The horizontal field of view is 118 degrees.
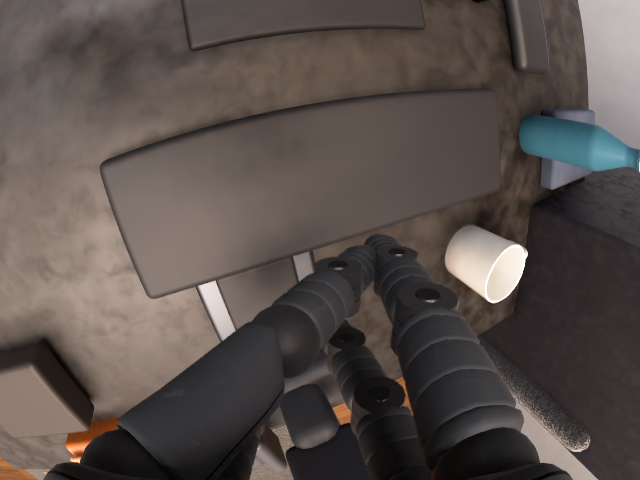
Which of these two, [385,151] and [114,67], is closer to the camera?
[114,67]

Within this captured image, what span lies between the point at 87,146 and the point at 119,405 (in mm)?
351

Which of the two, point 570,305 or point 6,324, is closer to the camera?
point 6,324

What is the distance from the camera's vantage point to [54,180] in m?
0.226

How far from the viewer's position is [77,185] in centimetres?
23.8

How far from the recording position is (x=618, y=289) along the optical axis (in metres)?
0.320

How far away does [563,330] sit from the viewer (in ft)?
1.460

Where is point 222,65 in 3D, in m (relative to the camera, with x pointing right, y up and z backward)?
(-0.091, 0.163, -0.249)

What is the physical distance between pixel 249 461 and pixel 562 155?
488mm

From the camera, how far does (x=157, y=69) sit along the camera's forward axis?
22.9cm

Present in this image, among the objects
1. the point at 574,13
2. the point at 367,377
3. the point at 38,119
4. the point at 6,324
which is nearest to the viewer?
the point at 367,377

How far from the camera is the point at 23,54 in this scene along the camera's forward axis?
0.539ft

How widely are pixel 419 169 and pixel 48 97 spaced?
405mm

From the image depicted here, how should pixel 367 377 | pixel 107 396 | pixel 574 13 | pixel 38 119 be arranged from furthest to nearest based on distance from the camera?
pixel 574 13 → pixel 107 396 → pixel 38 119 → pixel 367 377

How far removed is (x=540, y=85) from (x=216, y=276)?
0.569 metres

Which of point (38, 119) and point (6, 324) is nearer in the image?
point (38, 119)

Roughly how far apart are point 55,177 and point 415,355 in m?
0.337

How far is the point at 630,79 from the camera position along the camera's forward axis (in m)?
0.490

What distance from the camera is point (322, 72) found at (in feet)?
0.928

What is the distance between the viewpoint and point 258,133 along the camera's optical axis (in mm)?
268

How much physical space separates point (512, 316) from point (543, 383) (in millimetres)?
176

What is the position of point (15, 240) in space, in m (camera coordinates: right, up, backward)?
(-0.333, -0.001, -0.224)

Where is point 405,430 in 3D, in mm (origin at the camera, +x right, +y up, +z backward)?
(25, -55, -76)
